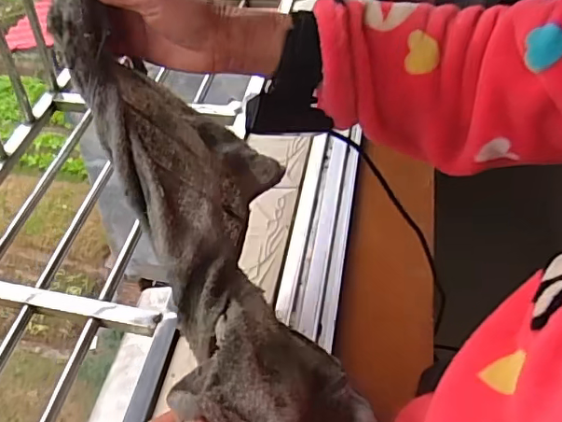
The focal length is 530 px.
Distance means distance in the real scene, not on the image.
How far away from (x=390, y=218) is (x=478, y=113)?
0.26 meters

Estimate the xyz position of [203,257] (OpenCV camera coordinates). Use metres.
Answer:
(-0.067, 0.039, 0.448)

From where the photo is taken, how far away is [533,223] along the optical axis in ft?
2.46

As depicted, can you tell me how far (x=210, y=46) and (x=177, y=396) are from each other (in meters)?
0.26

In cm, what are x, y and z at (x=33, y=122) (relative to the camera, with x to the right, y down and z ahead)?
(-44.5, -15.9, 90.9)

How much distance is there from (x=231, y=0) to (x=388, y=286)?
0.91m

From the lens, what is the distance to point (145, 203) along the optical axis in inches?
17.38

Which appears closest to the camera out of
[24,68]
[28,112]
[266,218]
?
[266,218]

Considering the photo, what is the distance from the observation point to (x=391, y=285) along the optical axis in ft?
2.07

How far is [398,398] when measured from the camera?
56.5cm

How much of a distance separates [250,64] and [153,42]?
0.08 metres

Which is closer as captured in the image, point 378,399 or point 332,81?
point 332,81

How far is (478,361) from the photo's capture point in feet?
1.14

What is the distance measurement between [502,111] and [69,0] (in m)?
0.32

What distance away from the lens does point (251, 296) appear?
1.514 feet

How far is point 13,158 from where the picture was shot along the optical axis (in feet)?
2.80

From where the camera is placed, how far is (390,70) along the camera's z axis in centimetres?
42.1

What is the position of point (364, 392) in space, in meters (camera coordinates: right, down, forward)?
(0.084, 0.189, 0.567)

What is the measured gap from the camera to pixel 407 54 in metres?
0.42

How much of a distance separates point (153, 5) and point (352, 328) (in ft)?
1.29

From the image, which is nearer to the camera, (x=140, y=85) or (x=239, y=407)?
(x=239, y=407)

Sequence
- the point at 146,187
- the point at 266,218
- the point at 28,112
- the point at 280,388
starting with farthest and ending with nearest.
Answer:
the point at 28,112, the point at 266,218, the point at 146,187, the point at 280,388

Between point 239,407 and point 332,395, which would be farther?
point 332,395
